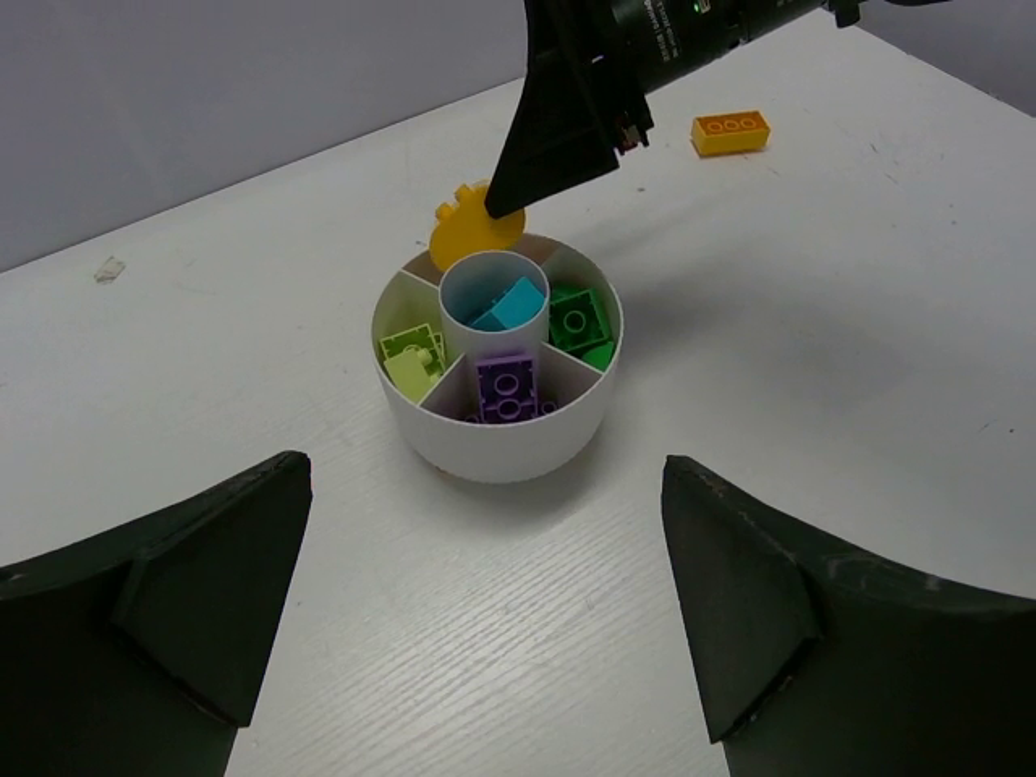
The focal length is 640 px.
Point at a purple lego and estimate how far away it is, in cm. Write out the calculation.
Pixel: (505, 379)
Opposite edges: (503, 358), (511, 423)
Size in pixels = √((511 - 503)² + (423 - 358)²) = 65 px
True size ≈ 3.7 cm
Distance = focal length · true size / size in pixels = 640 · 3.7 / 65 = 36.4 cm
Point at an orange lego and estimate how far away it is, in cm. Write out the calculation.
Pixel: (732, 133)
Opposite edges: (691, 138), (770, 129)
Size in pixels = √((770 - 691)² + (138 - 129)²) = 80 px
True size ≈ 7.1 cm
Distance = focal length · true size / size in pixels = 640 · 7.1 / 80 = 56.8 cm
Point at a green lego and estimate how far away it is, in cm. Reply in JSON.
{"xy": [580, 327], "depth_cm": 39.8}
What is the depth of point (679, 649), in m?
0.358
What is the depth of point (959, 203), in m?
0.555
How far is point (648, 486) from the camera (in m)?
0.415
